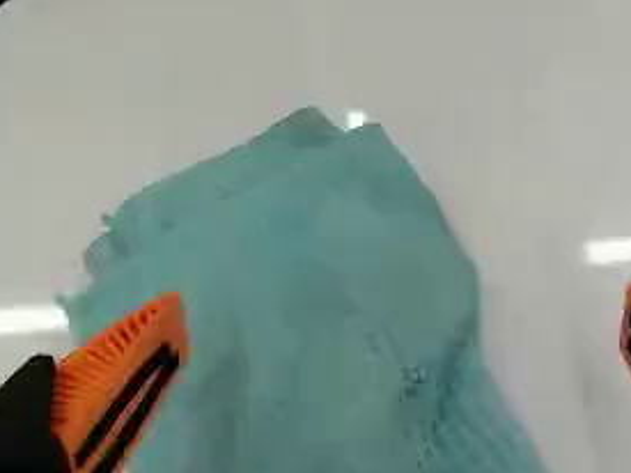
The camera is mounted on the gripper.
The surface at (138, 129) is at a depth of 36.6 centimeters.
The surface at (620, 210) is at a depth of 27.7 centimeters.
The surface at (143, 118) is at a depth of 37.1 centimeters.
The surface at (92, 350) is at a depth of 15.8 centimeters.
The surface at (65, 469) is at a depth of 13.1 centimeters.
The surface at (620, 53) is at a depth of 33.6 centimeters.
